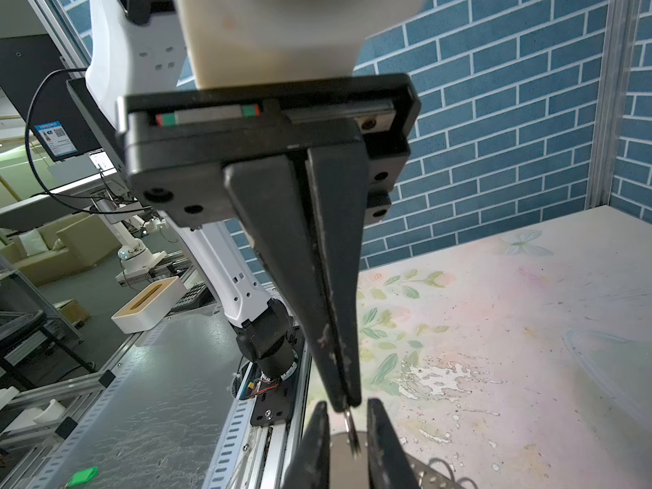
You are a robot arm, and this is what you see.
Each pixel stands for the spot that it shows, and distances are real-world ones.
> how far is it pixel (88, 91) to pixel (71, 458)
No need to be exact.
62 cm
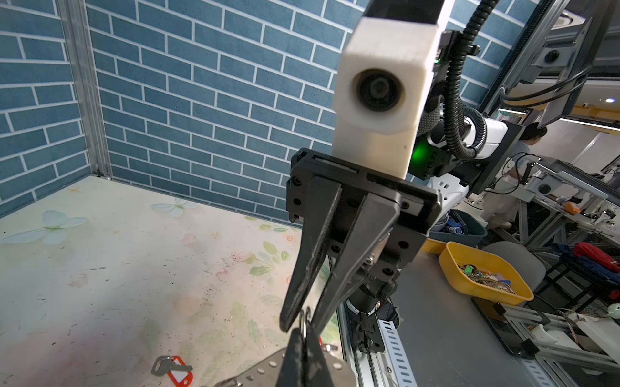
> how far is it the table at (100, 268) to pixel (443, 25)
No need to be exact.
57 cm
